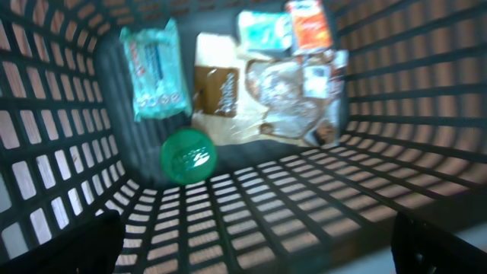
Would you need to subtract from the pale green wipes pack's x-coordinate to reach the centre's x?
no

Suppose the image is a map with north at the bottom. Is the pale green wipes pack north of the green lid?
no

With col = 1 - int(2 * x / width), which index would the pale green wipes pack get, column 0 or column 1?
column 1

